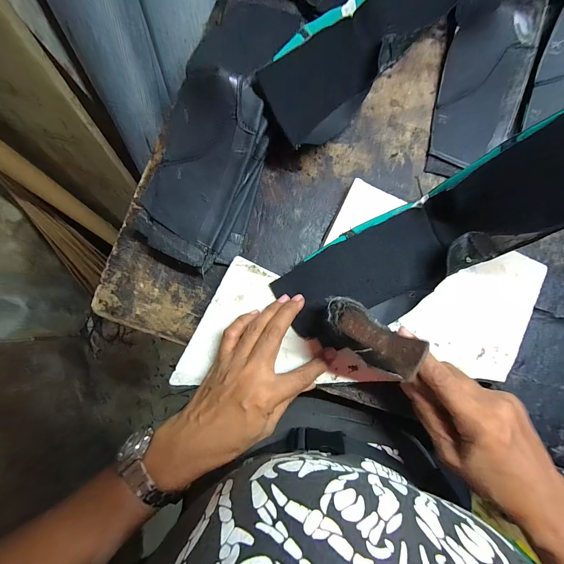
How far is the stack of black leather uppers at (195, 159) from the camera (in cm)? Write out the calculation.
Opposite edges: (241, 75), (176, 261)
True size ≈ 20.3 cm
Size in the image = √((241 - 176)² + (261 - 75)²) = 197 px
Focal length ≈ 280 px
Distance from the camera = focal length × true size / size in the image = 280 × 20.3 / 197 = 28.9 cm
